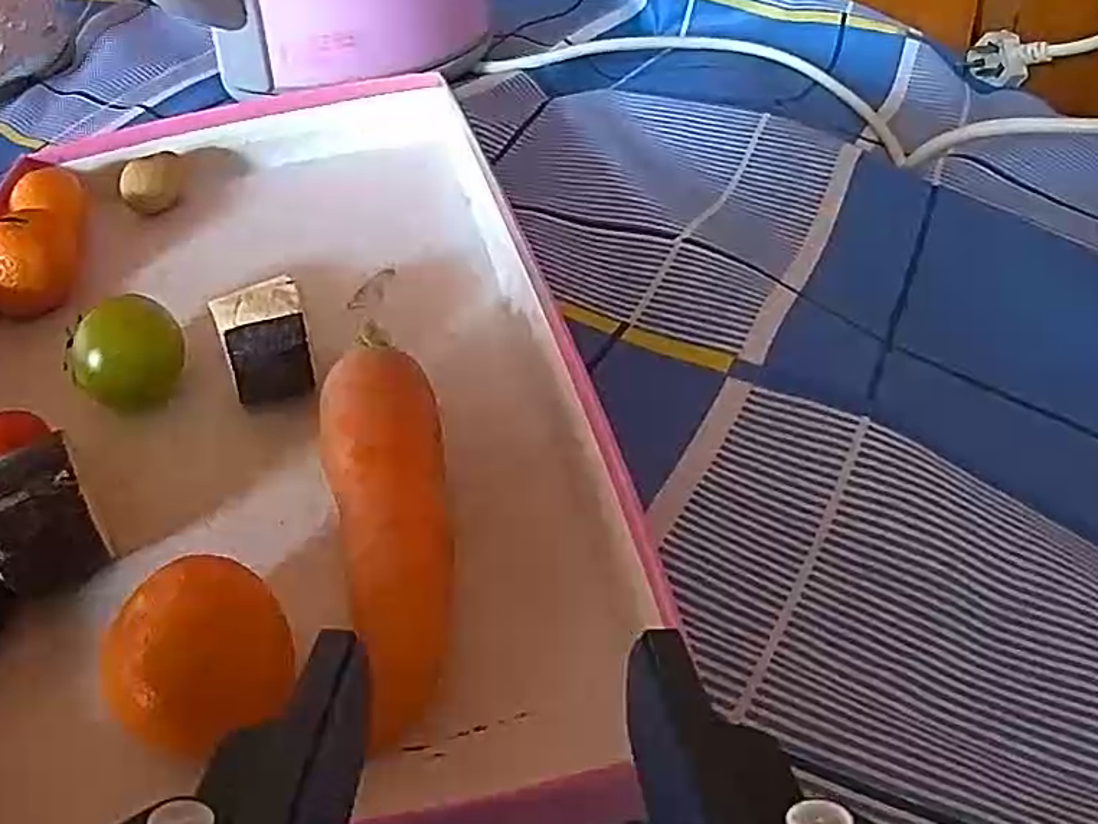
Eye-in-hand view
Q1. After rotating the frame by 180°, which direction from the carrot, right or left, would you look to find the larger orange near [195, 669]?
A1. right

Q2. If something is placed just right of the larger orange near [195, 669] in the picture, is it on the side of the larger orange near [195, 669] that faces the carrot?
A2. yes

